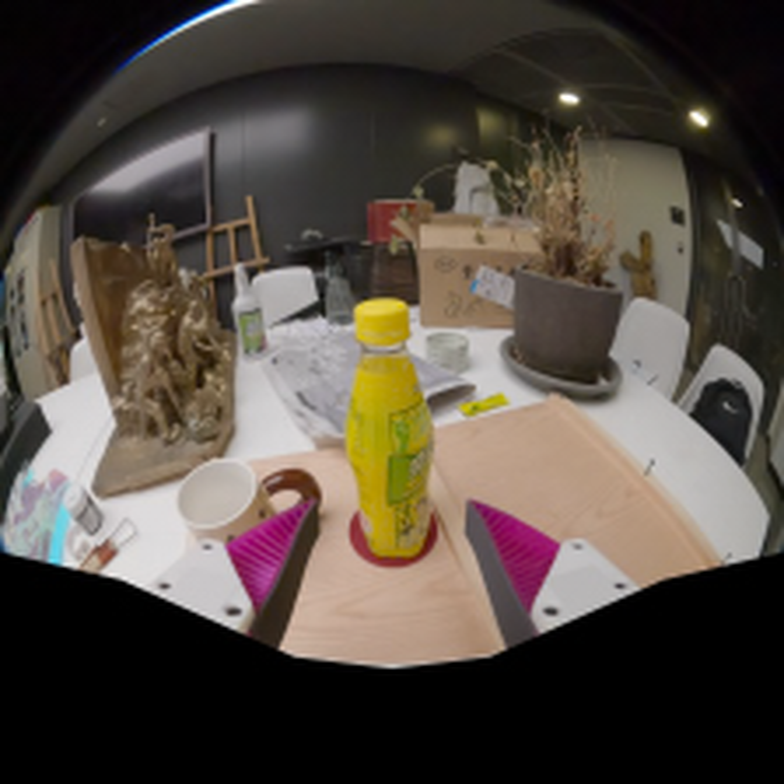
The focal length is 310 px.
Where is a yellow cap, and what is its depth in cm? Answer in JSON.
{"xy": [379, 323], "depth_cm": 15.8}
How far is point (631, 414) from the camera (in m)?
0.428
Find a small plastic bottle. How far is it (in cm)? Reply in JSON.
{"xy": [386, 421], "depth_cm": 18.0}
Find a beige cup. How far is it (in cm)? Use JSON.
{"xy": [218, 498], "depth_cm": 26.0}
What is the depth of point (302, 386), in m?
0.534
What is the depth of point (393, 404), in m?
0.177
